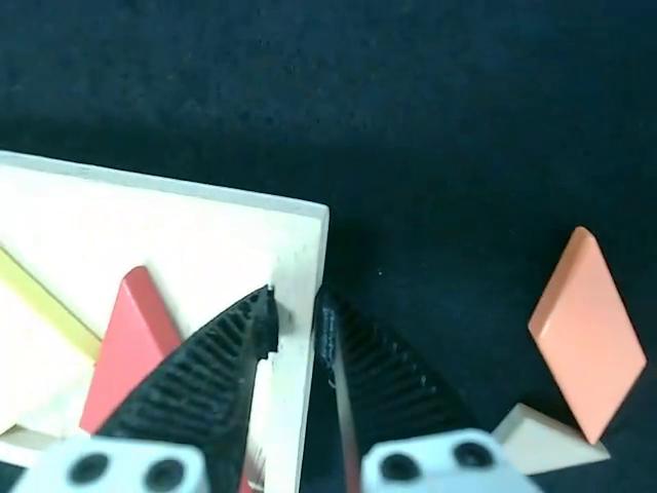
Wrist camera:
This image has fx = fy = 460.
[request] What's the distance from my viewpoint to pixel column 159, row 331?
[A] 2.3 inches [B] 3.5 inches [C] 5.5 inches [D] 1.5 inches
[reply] C
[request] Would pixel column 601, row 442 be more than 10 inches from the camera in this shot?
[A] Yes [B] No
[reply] B
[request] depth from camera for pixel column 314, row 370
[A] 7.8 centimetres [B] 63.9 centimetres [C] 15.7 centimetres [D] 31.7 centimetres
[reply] C
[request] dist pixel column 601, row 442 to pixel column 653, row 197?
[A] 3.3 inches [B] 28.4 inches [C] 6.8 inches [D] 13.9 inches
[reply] A
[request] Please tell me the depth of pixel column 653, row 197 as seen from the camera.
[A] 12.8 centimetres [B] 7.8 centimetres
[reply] A
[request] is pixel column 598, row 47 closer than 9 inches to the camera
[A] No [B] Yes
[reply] B
